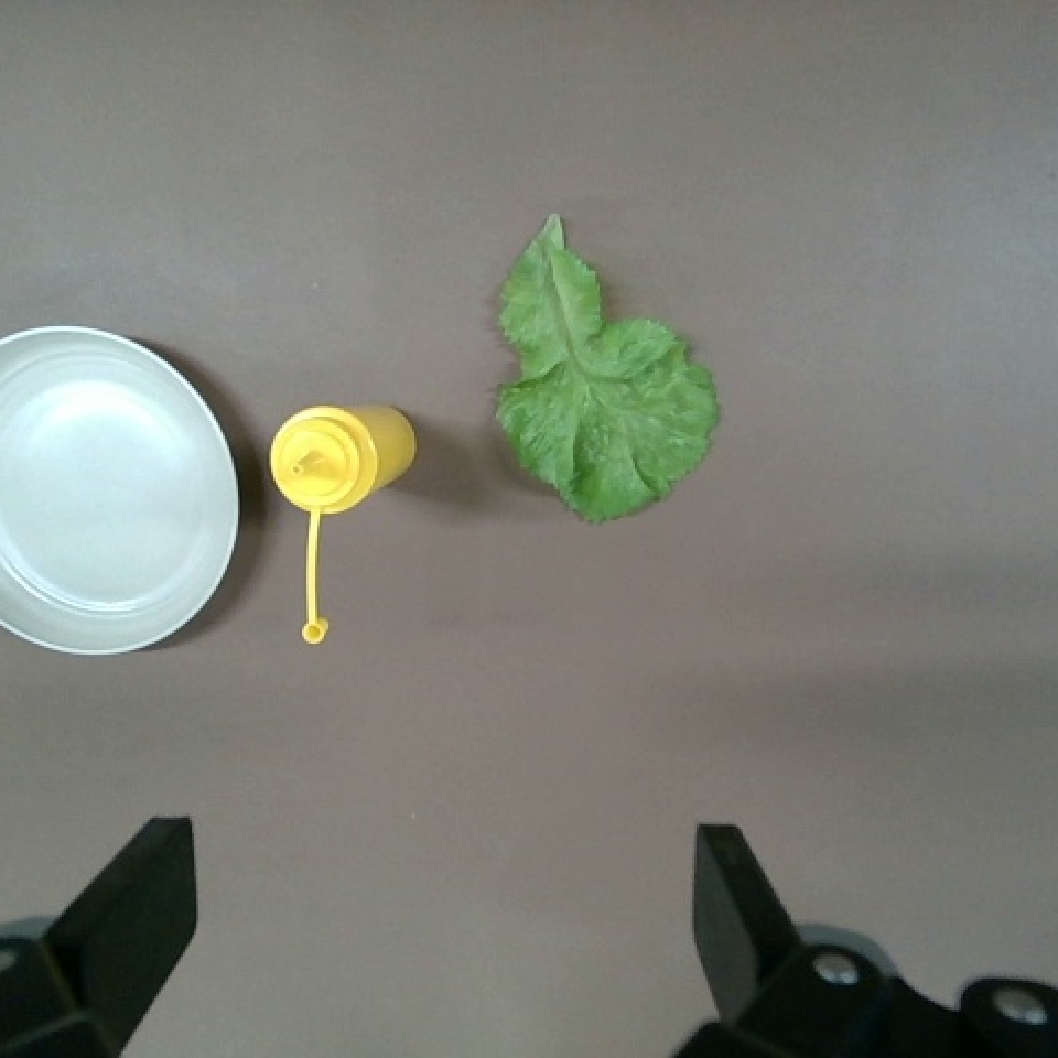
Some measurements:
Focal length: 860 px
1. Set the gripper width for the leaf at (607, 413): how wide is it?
~10.2 centimeters.
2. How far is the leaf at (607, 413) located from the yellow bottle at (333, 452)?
~18.6 centimeters.
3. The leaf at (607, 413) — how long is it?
~14.4 centimeters.
